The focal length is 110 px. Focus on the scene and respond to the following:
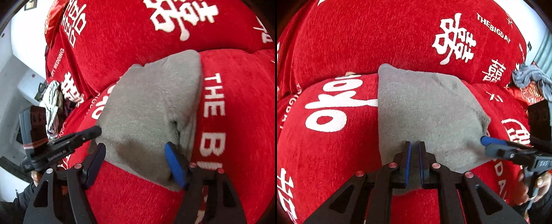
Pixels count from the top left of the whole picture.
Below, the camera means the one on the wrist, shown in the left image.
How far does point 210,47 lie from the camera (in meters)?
0.19

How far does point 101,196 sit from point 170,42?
1.307ft

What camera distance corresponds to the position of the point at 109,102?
0.24m

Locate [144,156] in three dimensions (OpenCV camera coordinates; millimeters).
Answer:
(13, 50, 131)

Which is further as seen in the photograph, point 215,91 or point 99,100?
point 99,100

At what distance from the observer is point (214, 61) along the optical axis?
16.5cm

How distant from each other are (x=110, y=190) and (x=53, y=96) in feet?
3.24

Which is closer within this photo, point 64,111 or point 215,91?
point 215,91

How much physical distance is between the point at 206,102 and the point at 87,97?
689 mm

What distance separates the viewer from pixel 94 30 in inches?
10.53

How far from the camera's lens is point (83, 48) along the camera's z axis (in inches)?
13.90

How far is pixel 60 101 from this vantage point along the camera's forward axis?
2.582 ft

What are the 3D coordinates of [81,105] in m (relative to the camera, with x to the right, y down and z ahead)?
(-0.395, -0.091, 0.703)

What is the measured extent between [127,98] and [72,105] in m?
0.80

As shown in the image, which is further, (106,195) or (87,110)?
(87,110)

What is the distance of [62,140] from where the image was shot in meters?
0.19

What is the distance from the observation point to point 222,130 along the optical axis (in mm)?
99

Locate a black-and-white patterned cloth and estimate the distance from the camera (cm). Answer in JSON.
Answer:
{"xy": [52, 103], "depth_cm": 74.1}
